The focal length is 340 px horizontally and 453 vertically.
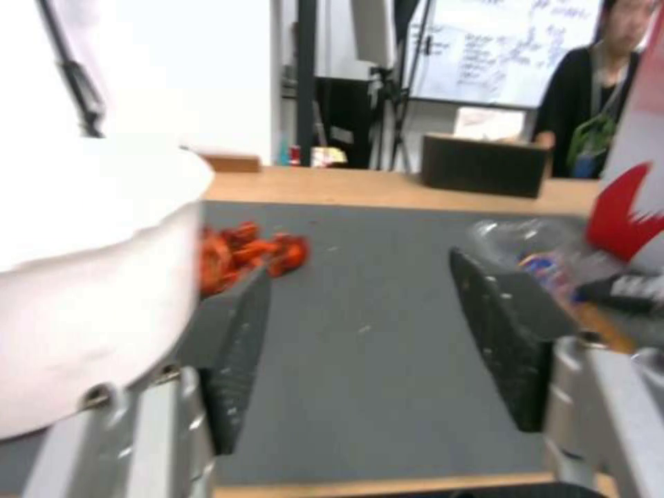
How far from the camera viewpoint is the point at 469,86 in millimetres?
2539

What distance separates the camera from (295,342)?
0.268m

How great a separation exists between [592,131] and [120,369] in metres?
2.149

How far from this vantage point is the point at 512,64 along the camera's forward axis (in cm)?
252.2

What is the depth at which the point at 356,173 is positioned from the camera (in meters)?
0.732

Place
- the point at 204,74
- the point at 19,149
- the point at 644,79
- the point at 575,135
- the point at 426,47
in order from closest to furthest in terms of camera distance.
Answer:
the point at 19,149, the point at 644,79, the point at 204,74, the point at 575,135, the point at 426,47

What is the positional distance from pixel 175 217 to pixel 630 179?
1.713 ft

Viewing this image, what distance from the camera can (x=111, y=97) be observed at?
25.74 inches

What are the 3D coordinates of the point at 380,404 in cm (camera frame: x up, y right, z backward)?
(-7.6, 3.2, -22.6)

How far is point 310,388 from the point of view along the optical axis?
0.232 metres

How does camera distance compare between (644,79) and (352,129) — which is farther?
(352,129)

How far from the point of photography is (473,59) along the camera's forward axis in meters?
2.470

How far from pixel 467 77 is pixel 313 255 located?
2.558 m

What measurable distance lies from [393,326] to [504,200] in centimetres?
46.4

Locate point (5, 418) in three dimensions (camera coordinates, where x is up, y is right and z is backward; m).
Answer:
(-0.066, -0.175, -0.178)

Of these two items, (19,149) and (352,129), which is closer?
(19,149)

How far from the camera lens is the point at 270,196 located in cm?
56.4

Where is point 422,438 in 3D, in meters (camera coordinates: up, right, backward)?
(-0.086, 0.056, -0.206)

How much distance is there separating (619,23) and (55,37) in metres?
2.020

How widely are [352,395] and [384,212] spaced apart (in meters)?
0.332

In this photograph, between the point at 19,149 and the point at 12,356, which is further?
the point at 19,149

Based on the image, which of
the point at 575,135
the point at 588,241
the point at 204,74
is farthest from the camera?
the point at 575,135

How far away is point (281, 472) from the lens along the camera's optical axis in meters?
0.183
